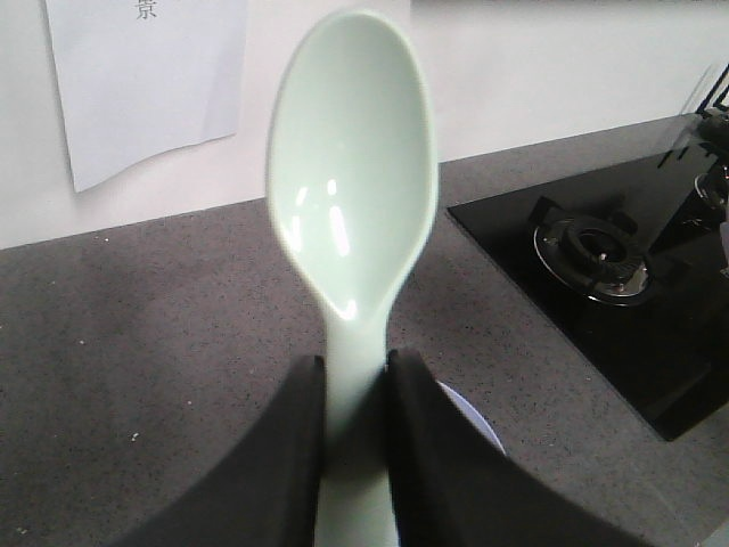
Compute the norm of the vector from point x=388, y=201 to the mint-green spoon seen at x=351, y=184.
1.0 centimeters
Is the mint-green spoon seen at x=351, y=184 nearer to the camera than point x=26, y=402, or the other way round?
the mint-green spoon seen at x=351, y=184
Which of these two is further from the camera: point x=540, y=206, point x=643, y=86?
point x=643, y=86
Is point x=388, y=201 set back farther from the camera than point x=124, y=396?
no
Estimate the distance between the camera and point x=124, y=164.
57.1 centimeters
Compute the norm of the vector from point x=540, y=206 to point x=124, y=164.
54.2 centimeters
Camera-to-point x=253, y=189 range?
73.9 centimeters
